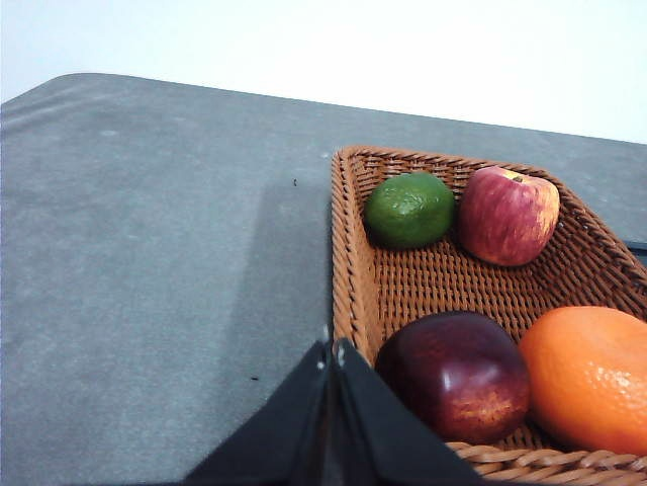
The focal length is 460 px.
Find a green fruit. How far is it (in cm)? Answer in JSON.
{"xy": [409, 208], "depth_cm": 33.5}
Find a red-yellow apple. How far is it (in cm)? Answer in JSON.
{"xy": [509, 210], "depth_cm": 32.8}
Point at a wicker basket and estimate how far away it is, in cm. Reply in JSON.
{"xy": [382, 288], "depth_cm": 32.3}
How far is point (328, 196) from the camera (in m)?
0.457
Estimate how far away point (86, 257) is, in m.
0.329
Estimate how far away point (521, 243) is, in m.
0.334
